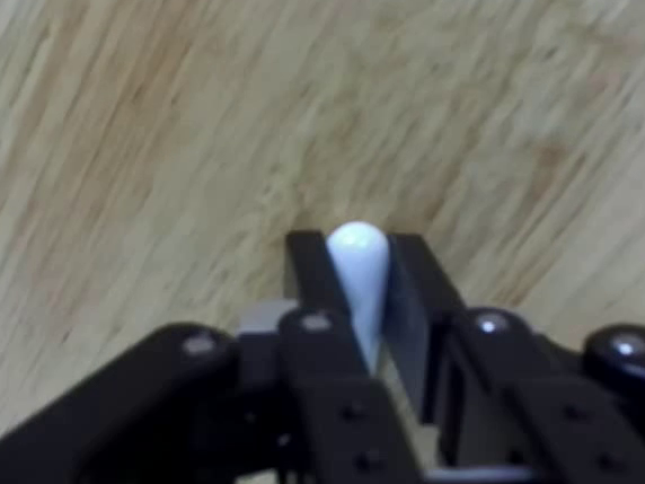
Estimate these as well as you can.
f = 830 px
- Checking: how far is the spoon located at x=363, y=271 from my camera right now?
- 6.6 inches
- The spot at pixel x=643, y=458 — depth?
- 3.8 inches
- Let me know the depth of the spot at pixel x=381, y=33.
- 6.2 inches
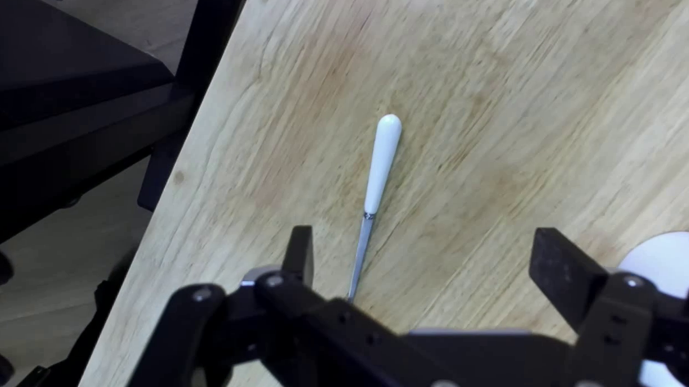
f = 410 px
- Checking: how far is the mug located at x=665, y=261 from my camera right now?
- 9.2 inches
- The spot at pixel x=470, y=307 — depth?
- 11.0 inches
- Let me know the depth of the spot at pixel x=557, y=144.
- 9.2 inches
